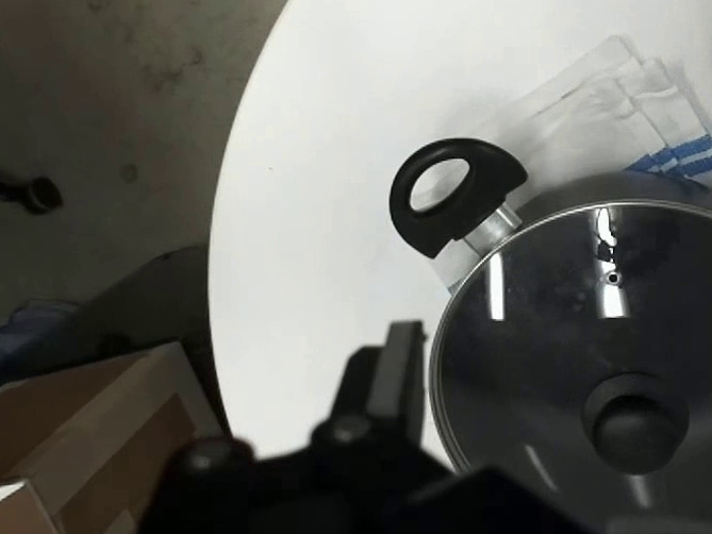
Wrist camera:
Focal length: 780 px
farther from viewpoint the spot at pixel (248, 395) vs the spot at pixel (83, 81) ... spot at pixel (83, 81)
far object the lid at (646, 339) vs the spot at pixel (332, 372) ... spot at pixel (332, 372)
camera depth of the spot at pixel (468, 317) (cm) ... 46.4
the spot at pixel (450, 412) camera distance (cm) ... 49.9
